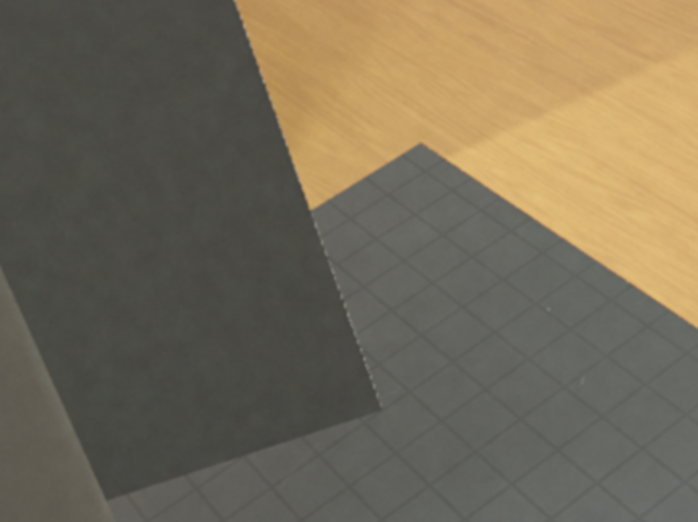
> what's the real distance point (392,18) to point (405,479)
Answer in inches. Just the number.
71.3
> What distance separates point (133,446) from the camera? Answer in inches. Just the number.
25.8
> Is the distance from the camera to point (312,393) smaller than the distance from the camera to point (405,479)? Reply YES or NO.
YES
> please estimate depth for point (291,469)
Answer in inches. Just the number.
33.6
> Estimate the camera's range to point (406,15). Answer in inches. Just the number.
99.5
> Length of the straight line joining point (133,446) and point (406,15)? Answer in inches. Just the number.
77.4
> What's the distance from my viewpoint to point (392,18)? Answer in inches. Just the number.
99.6
